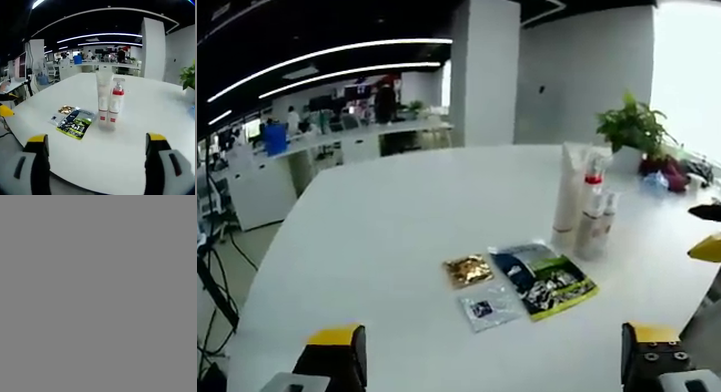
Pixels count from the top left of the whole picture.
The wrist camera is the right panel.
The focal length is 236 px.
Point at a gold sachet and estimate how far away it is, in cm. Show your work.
Position in the image: (469, 271)
Endpoints: (449, 276), (487, 264)
Apparent size = sqrt((487 - 449)^2 + (276 - 264)^2) = 40 px
Real size: about 6.3 cm
Distance = focal length * real size / apparent size = 236 * 6.3 / 40 = 37.2 cm
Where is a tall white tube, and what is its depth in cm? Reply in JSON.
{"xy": [568, 189], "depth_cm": 36.1}
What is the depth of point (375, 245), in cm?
40.0
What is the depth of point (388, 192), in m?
0.620
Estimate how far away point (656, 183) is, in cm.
70.2
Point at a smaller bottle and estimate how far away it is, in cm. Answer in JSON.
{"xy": [608, 218], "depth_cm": 35.9}
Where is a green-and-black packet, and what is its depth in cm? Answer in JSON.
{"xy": [547, 280], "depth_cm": 33.2}
